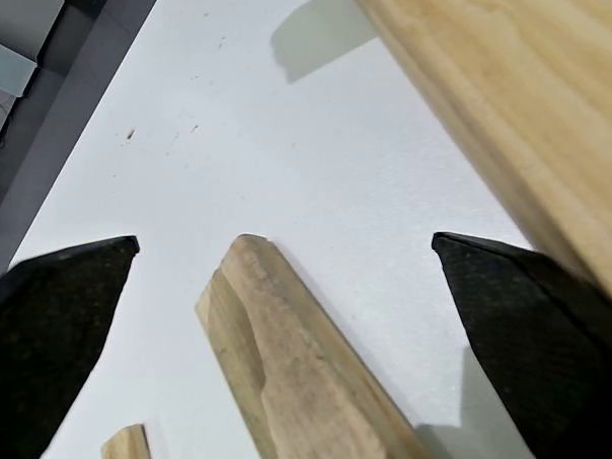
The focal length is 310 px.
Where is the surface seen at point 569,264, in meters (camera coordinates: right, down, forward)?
(0.065, 0.009, 0.076)

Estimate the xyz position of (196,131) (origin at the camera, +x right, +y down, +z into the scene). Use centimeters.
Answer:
(-7.6, -6.8, 21.2)

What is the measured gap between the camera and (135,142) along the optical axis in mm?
263

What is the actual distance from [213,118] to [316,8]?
0.09 meters

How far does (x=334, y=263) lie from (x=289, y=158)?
2.42 inches

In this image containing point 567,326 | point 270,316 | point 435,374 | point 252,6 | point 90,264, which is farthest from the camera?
point 252,6

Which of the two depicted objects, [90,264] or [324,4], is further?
[324,4]

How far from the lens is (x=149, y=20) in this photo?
0.30m

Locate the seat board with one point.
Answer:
(512,91)

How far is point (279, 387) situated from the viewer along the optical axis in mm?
110

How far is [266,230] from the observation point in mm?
151

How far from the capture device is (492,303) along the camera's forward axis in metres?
0.07

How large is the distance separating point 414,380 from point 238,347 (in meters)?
0.07

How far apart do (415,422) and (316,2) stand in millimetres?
201

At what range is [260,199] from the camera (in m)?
0.16

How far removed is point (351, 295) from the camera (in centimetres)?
11.8

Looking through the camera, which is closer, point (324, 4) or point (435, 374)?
point (435, 374)

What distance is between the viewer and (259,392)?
115 mm
